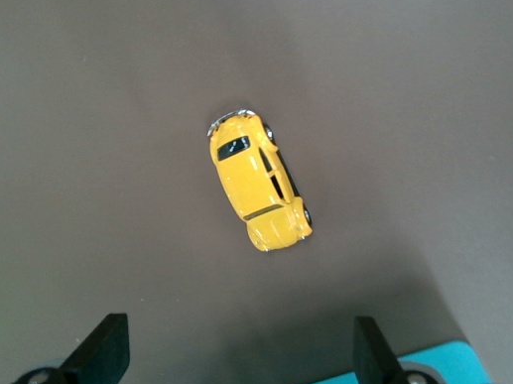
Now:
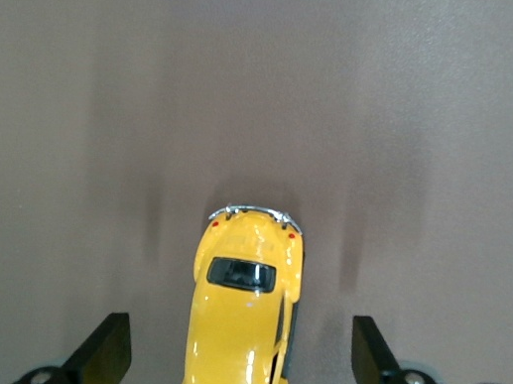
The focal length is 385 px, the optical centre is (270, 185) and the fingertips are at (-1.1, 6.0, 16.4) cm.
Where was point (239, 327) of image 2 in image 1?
[244, 170]
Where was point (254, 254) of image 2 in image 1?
[234, 135]
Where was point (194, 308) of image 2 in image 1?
[221, 177]
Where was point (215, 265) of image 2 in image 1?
[219, 152]
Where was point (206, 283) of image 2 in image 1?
[219, 162]
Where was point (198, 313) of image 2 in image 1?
[223, 178]
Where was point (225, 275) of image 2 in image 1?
[225, 153]
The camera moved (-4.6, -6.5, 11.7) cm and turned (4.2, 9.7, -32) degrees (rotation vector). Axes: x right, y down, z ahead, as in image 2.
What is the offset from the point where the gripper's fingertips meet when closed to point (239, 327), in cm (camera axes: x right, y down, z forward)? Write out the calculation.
In image 1: (244, 170)
Lens distortion: small
Corrected for the turn = (244, 170) rotated by (-4.2, -9.7, 32) degrees = (185, 167)
Disparity in y = 167 - 327 = -160 px
Pixels from centre = 167 - 185 = -18 px
Depth = (focal length * move down - pixels from centre * move ahead) / disparity = (385 * (-6.5) - (-18) * 11.7) / (-160) = (-2502.5 - (-210.6)) / (-160) = -2291.9 / (-160) = 14.3 cm
Right of the camera = (x - centre x) * depth / focal length = (239 - 270) * 14.3 / 385 = -1.2 cm
Down from the camera = (y - centre y) * depth / focal length = (327 - 185) * 14.3 / 385 = 5.3 cm
Offset = (right, down, depth) - fingertips = (-1.2, 5.3, 14.3) - (-1.1, 6.0, 16.4) = (-0.1, -0.7, -2.1) cm
Between the fingers? yes
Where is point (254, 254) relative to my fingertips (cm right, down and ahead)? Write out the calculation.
In image 1: (234, 135)
Lens distortion: small
Corrected for the turn = (234, 135) rotated by (-4.2, -9.7, 32) degrees = (196, 132)
Disparity in y = 132 - 254 = -122 px
Pixels from centre = 132 - 185 = -53 px
Depth = (focal length * move down - pixels from centre * move ahead) / disparity = (385 * (-6.5) - (-53) * 11.7) / (-122) = (-2502.5 - (-620.1)) / (-122) = -1882.4 / (-122) = 15.4 cm
Right of the camera = (x - centre x) * depth / focal length = (254 - 270) * 15.4 / 385 = -0.6 cm
Down from the camera = (y - centre y) * depth / focal length = (254 - 185) * 15.4 / 385 = 2.8 cm
Offset = (right, down, depth) - fingertips = (-0.6, 2.8, 15.4) - (-1.1, 6.0, 16.4) = (0.5, -3.2, -1.0) cm
Between the fingers? no
